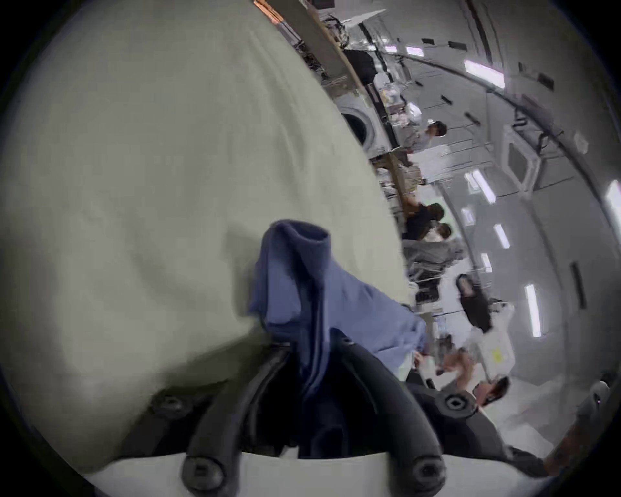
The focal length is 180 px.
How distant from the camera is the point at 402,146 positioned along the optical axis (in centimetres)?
124.8

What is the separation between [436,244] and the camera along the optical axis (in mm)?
1462
